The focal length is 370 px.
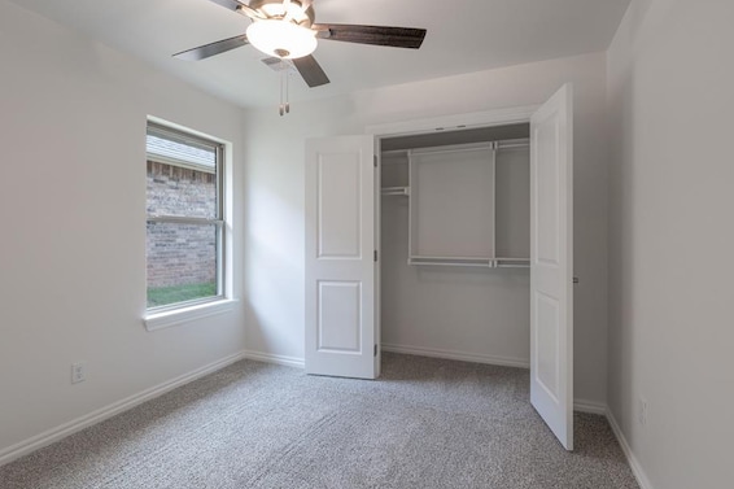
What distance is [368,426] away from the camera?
2446 mm

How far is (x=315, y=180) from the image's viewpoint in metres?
3.29

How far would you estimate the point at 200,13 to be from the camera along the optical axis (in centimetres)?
210

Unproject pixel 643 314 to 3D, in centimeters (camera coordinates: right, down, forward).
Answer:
(136, 34, 186)

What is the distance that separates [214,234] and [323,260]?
1.18 meters

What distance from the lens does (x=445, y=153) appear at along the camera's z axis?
3673 mm

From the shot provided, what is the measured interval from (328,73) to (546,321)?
241cm

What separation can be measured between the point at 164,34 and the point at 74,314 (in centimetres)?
187

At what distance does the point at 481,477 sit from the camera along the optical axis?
6.31 ft

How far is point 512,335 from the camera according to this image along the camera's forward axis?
3.52 meters

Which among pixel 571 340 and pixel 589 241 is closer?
pixel 571 340

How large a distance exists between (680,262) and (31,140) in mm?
3292

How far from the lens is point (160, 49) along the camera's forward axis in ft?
8.28

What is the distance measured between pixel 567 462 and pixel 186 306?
9.82ft

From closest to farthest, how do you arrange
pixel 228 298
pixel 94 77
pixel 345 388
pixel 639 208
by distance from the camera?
pixel 639 208 → pixel 94 77 → pixel 345 388 → pixel 228 298

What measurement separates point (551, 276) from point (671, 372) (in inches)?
33.4

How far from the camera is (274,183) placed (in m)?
3.65

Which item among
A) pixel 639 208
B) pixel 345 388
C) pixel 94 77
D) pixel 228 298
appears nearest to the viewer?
pixel 639 208

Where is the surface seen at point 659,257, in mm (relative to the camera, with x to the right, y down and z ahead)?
(1286, 55, 1657)

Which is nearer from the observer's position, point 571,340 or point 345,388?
point 571,340

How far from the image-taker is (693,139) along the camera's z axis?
1344mm

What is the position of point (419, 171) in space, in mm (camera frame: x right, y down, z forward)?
(541, -755, 3831)

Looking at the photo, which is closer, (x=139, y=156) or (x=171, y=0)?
(x=171, y=0)
